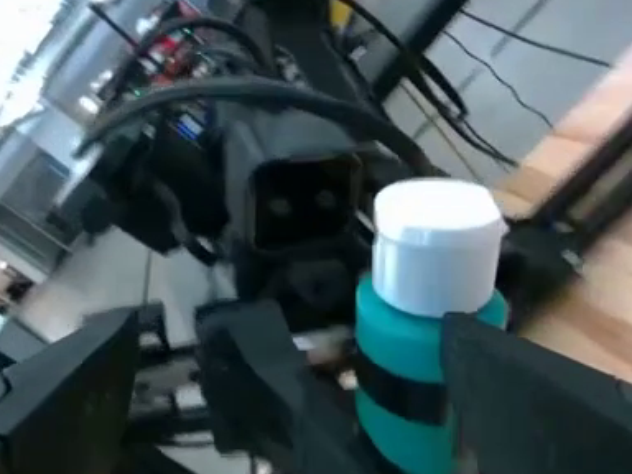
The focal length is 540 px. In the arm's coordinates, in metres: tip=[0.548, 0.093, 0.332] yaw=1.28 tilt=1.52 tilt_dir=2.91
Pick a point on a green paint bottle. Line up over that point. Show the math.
Green paint bottle: pixel (425, 356)
Going straight down, the gripper lands at: (428, 434)
Offset right in the picture ≈ 0.013 m
Offset up in the picture ≈ 0.007 m
Picture right, in the arm's axes = (cos(yaw), sin(yaw)) = (cos(1.28), sin(1.28)) = (0.287, 0.958)
Picture up, in the arm's axes = (-sin(yaw), cos(yaw)) = (-0.958, 0.287)
Move = offset right * picture right + offset up * picture up = 0.013 * (0.287, 0.958) + 0.007 * (-0.958, 0.287) = (-0.003, 0.014) m
Goal = tip + move = (0.548, 0.093) + (-0.003, 0.014) = (0.545, 0.107) m
Distance to move = sqrt((-0.003)^2 + 0.014^2) = 0.014 m
Lined up before moving (within 0.02 m)? 0.014 < 0.02, so yes
